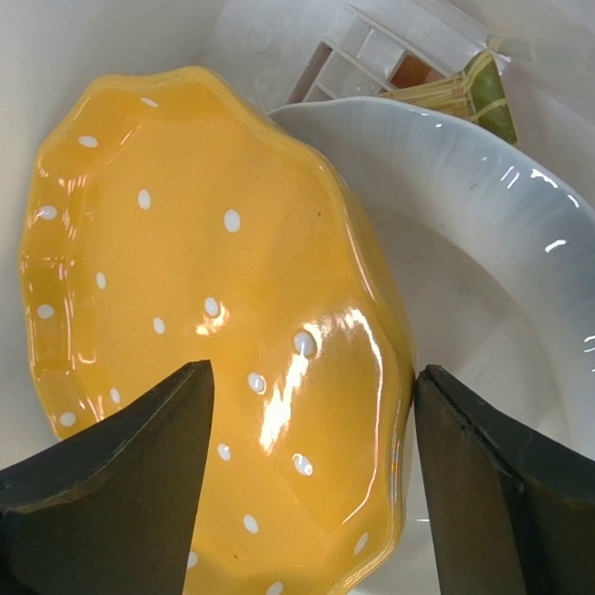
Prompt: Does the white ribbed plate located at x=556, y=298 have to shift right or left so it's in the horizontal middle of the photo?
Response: left

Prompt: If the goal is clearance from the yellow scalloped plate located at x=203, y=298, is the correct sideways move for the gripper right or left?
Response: right

